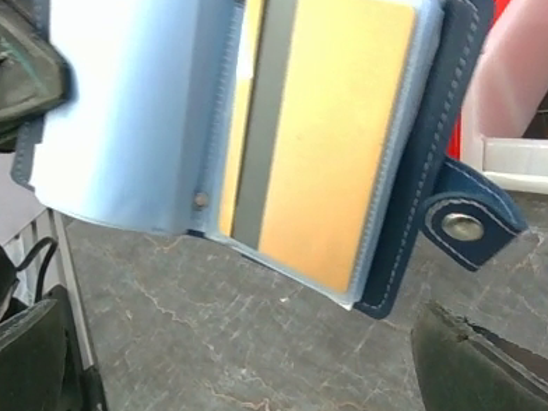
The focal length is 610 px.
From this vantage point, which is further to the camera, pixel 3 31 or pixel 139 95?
pixel 3 31

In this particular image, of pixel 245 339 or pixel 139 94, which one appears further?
pixel 245 339

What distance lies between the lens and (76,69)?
201 mm

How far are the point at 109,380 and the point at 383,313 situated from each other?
348 mm

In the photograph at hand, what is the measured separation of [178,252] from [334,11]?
15.97 inches

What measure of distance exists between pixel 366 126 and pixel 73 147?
3.95 inches

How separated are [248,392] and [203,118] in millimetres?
242

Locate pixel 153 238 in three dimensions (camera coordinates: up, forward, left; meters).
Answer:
(-0.033, 0.593, 0.120)

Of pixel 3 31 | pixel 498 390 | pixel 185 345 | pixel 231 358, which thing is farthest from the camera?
pixel 185 345

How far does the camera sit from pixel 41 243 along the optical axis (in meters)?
0.71

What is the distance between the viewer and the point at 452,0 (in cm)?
16.0

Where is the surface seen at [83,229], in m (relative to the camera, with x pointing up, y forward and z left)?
(-0.029, 0.697, 0.224)

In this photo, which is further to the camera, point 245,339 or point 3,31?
point 245,339

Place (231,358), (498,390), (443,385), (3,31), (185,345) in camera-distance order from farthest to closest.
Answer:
(185,345) → (231,358) → (3,31) → (443,385) → (498,390)

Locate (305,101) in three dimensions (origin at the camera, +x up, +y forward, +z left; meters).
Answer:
(0.031, 0.182, -0.009)

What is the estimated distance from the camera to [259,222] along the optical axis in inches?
7.94

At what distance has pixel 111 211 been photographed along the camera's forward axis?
20.6cm

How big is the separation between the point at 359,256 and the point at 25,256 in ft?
2.13

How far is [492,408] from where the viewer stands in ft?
0.33

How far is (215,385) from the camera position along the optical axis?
41.1 cm

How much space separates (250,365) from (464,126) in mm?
205

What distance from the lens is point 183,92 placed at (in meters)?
0.20

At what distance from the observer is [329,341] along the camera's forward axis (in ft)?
1.25
